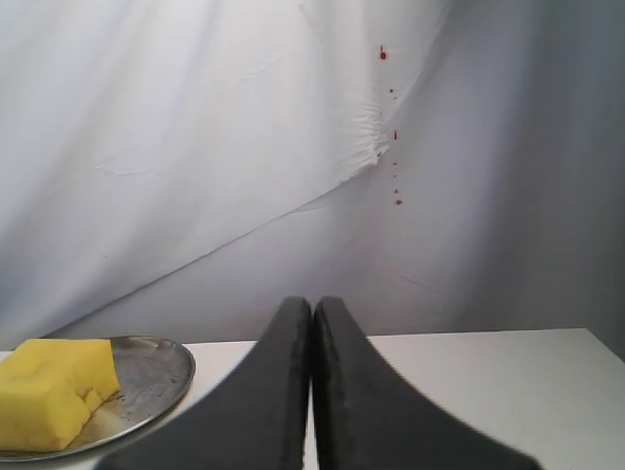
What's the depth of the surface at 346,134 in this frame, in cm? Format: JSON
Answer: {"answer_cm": 79.2}
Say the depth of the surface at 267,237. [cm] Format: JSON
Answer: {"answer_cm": 85.9}
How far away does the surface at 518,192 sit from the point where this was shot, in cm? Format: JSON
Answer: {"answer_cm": 81.6}
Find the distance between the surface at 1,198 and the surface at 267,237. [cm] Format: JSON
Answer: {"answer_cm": 42.8}
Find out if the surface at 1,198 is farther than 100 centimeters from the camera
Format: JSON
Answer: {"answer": false}
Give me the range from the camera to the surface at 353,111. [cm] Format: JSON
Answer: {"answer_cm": 77.9}
